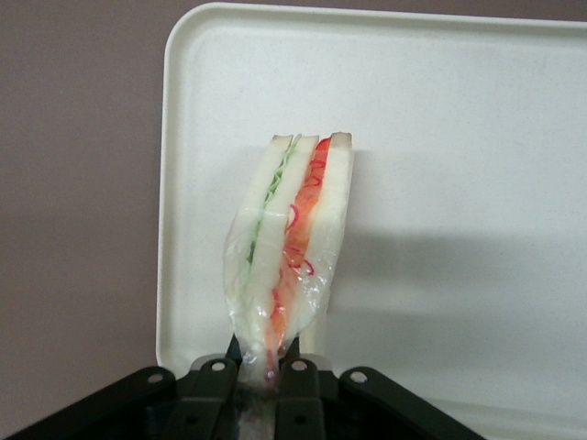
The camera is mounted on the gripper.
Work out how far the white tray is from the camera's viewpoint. 9.3 inches
